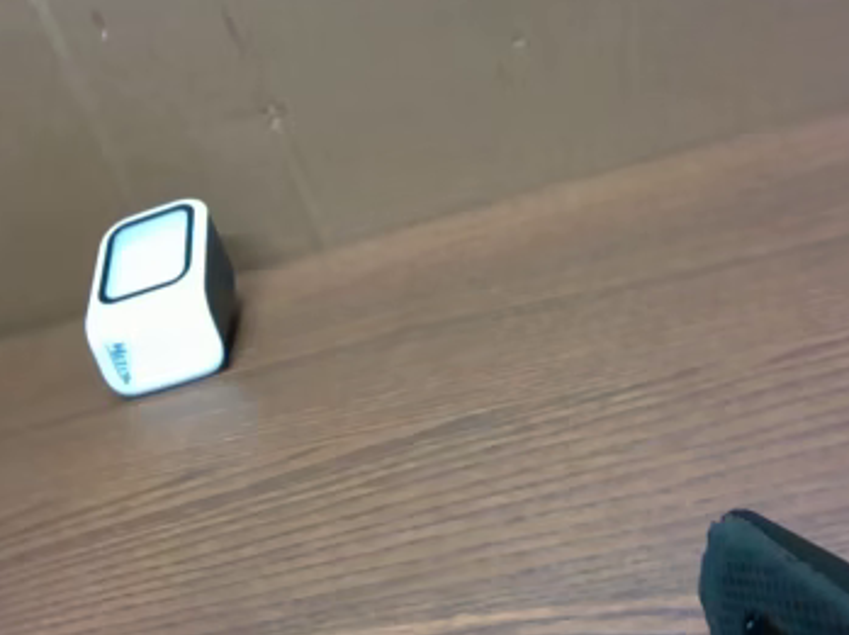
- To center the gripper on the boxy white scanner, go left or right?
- Left.
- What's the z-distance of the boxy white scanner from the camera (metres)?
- 0.523 meters.
